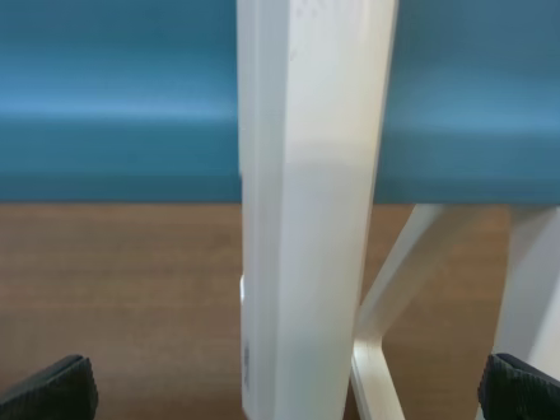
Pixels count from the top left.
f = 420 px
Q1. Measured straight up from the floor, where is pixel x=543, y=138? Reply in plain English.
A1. Relative to the floor, the height of pixel x=543, y=138 is 9.1 in.

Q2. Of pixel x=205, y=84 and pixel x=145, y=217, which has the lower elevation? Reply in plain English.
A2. The one that's lower is pixel x=145, y=217.

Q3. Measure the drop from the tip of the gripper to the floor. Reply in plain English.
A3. The tool tip's height over the floor is 7.2 in.

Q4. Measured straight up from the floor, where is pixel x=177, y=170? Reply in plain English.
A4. Relative to the floor, the height of pixel x=177, y=170 is 8.6 in.

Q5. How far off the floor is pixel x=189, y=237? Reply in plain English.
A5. Pixel x=189, y=237 is 0.0 in above the floor.

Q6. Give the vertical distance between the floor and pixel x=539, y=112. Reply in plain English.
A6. Pixel x=539, y=112 is 9.3 in above the floor.

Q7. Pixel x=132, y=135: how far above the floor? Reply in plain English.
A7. Relative to the floor, the height of pixel x=132, y=135 is 8.9 in.

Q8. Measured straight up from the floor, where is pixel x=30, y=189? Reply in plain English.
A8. Pixel x=30, y=189 is 8.4 in above the floor.

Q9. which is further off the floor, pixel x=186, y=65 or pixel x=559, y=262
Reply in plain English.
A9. The one that's higher is pixel x=186, y=65.

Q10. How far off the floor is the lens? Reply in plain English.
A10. The lens's height over the floor is 10.7 in.

